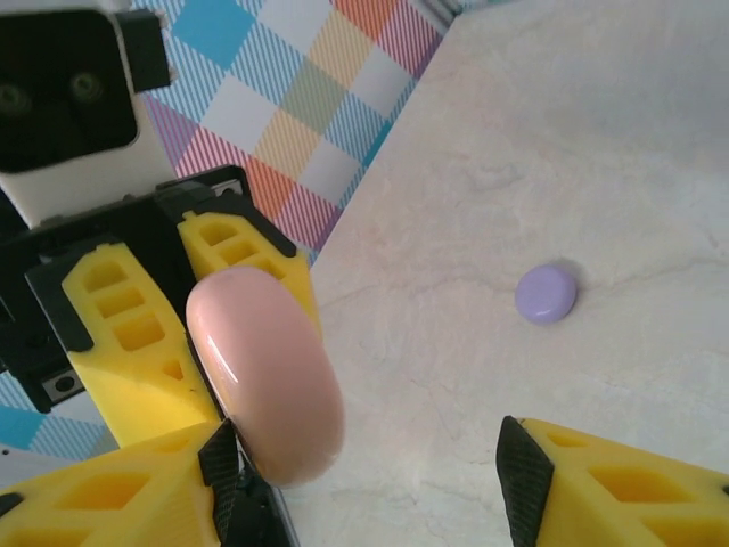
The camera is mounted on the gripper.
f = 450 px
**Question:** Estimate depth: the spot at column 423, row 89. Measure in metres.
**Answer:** Around 0.695 metres.

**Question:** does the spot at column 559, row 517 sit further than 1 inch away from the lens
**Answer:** Yep.

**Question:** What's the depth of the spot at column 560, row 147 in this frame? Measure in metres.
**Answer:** Around 0.430 metres.

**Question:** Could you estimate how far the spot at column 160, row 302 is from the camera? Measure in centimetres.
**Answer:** Around 11.6 centimetres.

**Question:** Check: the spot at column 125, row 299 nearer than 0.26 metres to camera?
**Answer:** Yep.

